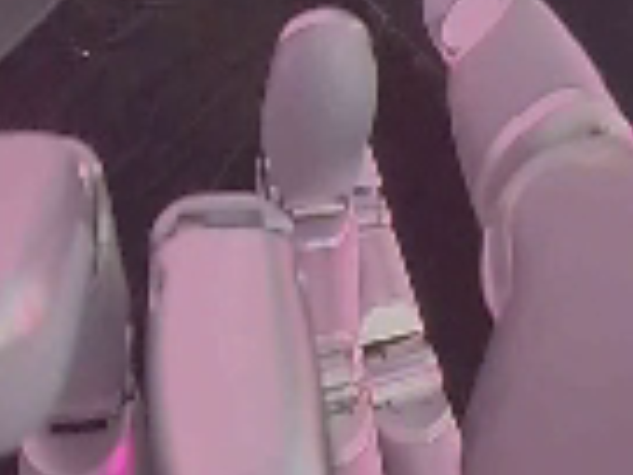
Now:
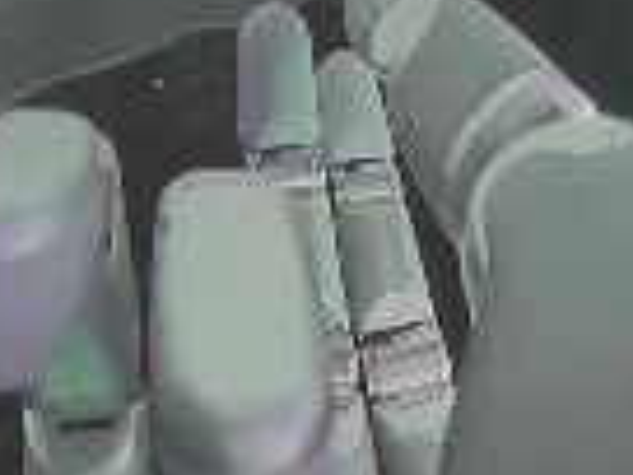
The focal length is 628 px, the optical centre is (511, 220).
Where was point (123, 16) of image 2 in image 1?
out of view
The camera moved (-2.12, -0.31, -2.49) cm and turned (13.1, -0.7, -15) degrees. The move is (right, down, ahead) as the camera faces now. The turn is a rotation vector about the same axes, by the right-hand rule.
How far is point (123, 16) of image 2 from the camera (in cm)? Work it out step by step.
Same point in image 1: out of view, so can't triangulate
Depth by eye ~ 24.5 cm
